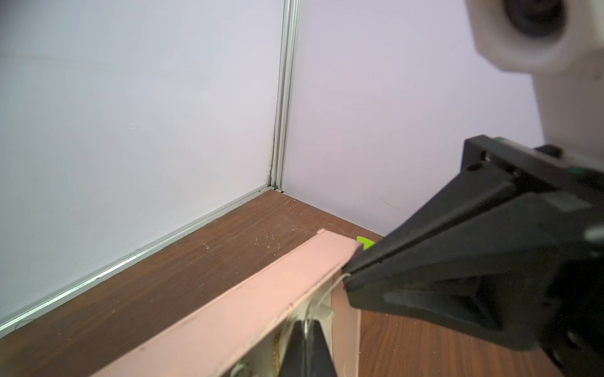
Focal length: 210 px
Which one is less deep in the scene, point 264,139 or point 138,158? Between point 138,158 and point 264,139, the nearer to the camera turns out to be point 138,158.
Estimate depth: point 211,164. The distance between the lens and point 211,164 is 0.488 metres.
So how far away from us is point 120,289 in this picture? From the viewpoint of this photo, point 120,289 is 0.326 metres away.
Is the camera more than 0.8 metres away from point 383,111? (Y/N) N
Quick one: point 430,276 or point 375,89, which is farther out from the camera? Seen from the camera, of point 375,89 and point 430,276 the further one is point 375,89.
